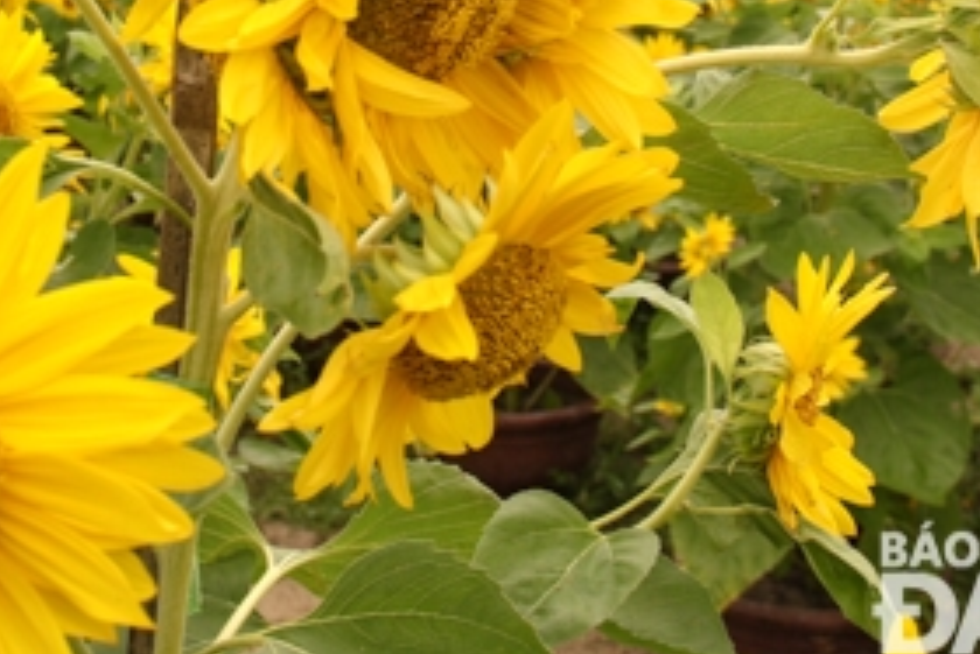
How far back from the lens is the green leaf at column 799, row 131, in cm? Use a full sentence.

The green leaf at column 799, row 131 lies at roughly 77.0 cm from the camera.

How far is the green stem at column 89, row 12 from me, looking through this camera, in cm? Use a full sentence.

Looking through the camera, the green stem at column 89, row 12 is about 68.4 cm away.

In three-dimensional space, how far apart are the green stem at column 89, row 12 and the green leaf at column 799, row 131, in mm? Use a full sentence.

Going straight from the green stem at column 89, row 12 to the green leaf at column 799, row 131 covers 258 mm.

